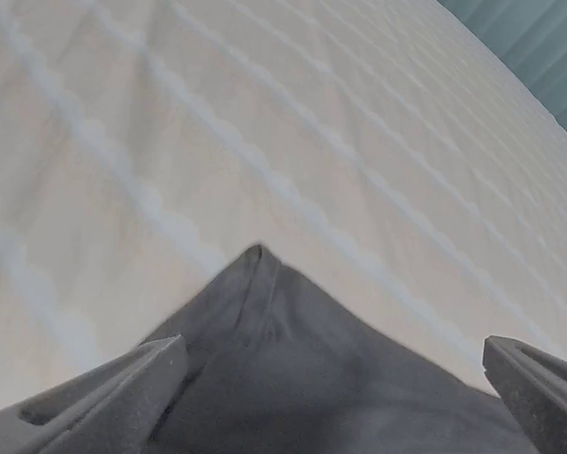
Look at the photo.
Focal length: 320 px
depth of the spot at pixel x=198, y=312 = 17 cm
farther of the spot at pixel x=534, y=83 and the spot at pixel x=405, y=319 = the spot at pixel x=534, y=83
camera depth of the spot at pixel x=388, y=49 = 43 cm
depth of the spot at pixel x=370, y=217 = 25 cm
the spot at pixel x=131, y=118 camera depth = 20 cm
